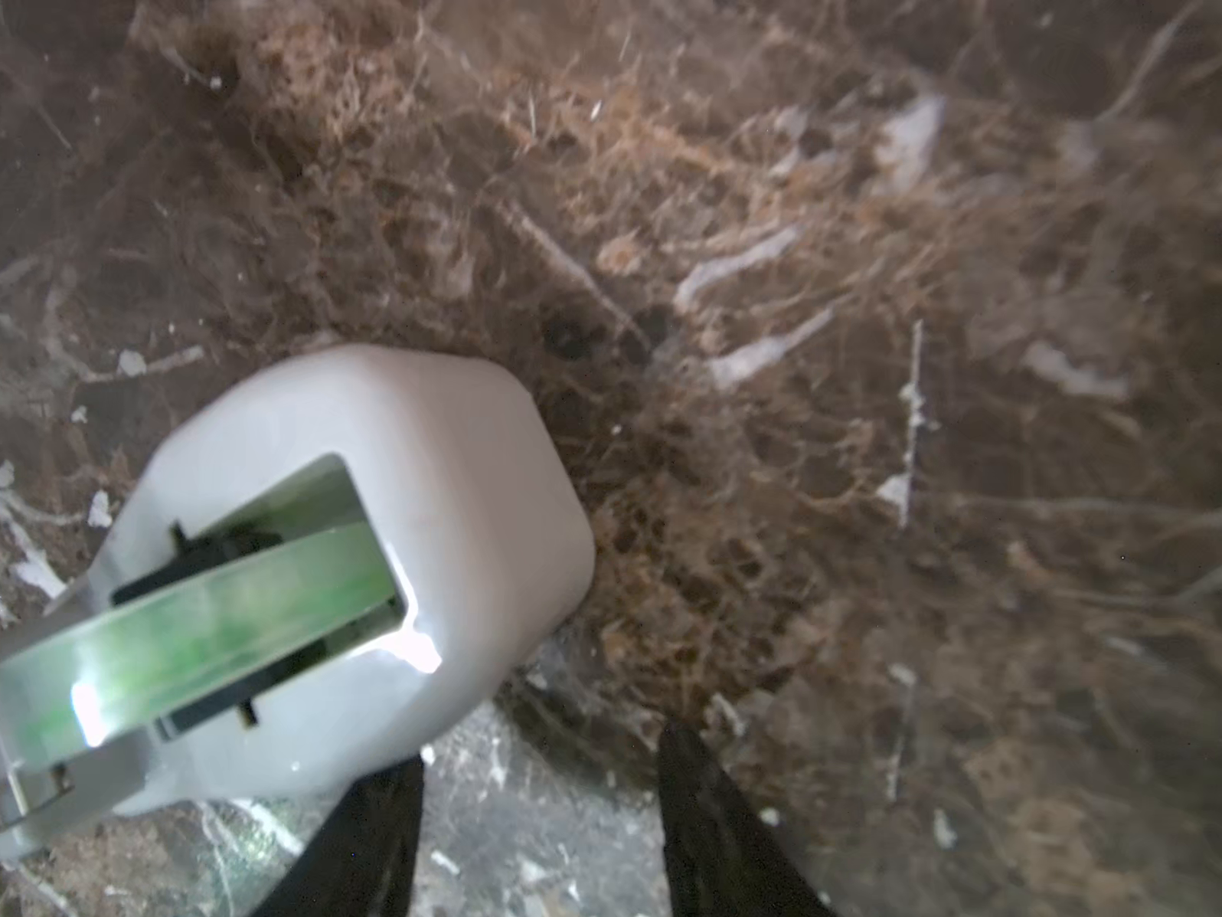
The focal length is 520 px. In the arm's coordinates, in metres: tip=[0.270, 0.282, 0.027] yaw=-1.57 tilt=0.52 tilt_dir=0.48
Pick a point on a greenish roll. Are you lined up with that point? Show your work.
Greenish roll: at (166, 649)
Going straight down, the gripper lands at: (561, 708)
Error right in the picture: about -0.038 m
Error up in the picture: about 0.027 m
Picture right, in the arm's axes = (cos(yaw), sin(yaw)) = (cos(-1.57), sin(-1.57)) = (0.001, -1.000)
Picture up, in the arm's axes = (-sin(yaw), cos(yaw)) = (1.000, 0.001)
Move = error right * picture right + error up * picture up = -0.038 * (0.001, -1.000) + 0.027 * (1.000, 0.001) = (0.027, 0.038) m
New position = tip + move = (0.270, 0.282) + (0.027, 0.038) = (0.297, 0.320) m
Length of the move = sqrt(0.027^2 + 0.038^2) = 0.047 m
Lined up (within 0.02 m)? 0.047 >= 0.02, so no
